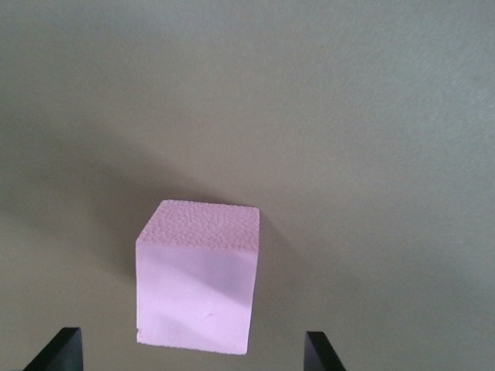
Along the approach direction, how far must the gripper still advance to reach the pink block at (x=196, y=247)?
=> 0.6 inches
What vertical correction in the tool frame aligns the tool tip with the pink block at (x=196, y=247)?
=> up by 1.7 inches
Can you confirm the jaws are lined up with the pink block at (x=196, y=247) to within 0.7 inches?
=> no
